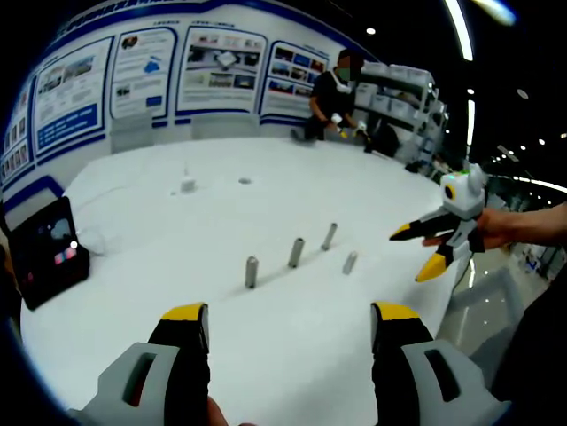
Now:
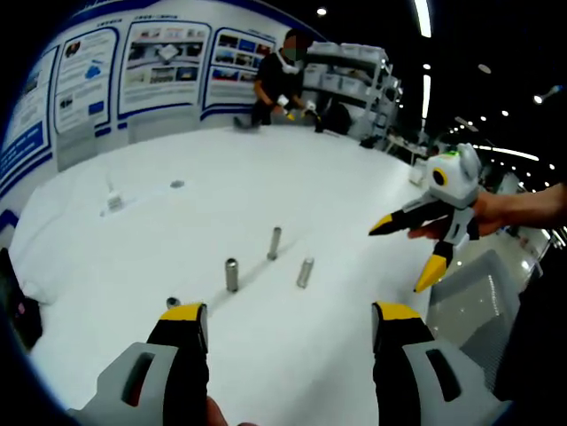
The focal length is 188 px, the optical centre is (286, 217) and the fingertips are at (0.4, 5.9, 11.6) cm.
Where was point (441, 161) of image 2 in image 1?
[451, 178]
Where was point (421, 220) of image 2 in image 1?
[435, 230]
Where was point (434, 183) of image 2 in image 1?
[446, 197]
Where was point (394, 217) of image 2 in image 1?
[412, 226]
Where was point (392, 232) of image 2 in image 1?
[409, 238]
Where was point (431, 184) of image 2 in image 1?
[444, 198]
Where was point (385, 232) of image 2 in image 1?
[403, 238]
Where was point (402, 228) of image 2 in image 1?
[418, 236]
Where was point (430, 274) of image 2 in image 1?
[428, 268]
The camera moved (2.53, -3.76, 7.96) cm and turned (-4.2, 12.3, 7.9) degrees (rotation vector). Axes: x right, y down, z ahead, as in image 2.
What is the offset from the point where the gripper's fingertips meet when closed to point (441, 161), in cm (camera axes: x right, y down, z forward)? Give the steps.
In image 1: (451, 178)
Lens distortion: too large to triangulate
Depth by eye ≈ 17.1 cm
Right of the camera ≈ 19.7 cm
Down from the camera ≈ -7.1 cm
From the fingertips = (right, down, depth) − fingertips = (19.7, -7.1, 17.1) − (0.4, 5.9, 11.6) = (19.3, -13.0, 5.5) cm
Would closing now pinch that exact spot? no
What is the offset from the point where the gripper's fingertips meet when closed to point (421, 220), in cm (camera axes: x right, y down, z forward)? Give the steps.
In image 1: (435, 230)
Lens distortion: too large to triangulate
Depth by eye ≈ 23.9 cm
Right of the camera ≈ 21.0 cm
Down from the camera ≈ 0.5 cm
From the fingertips = (right, down, depth) − fingertips = (21.0, 0.5, 23.9) − (0.4, 5.9, 11.6) = (20.6, -5.4, 12.3) cm
Would closing now pinch that exact spot? no
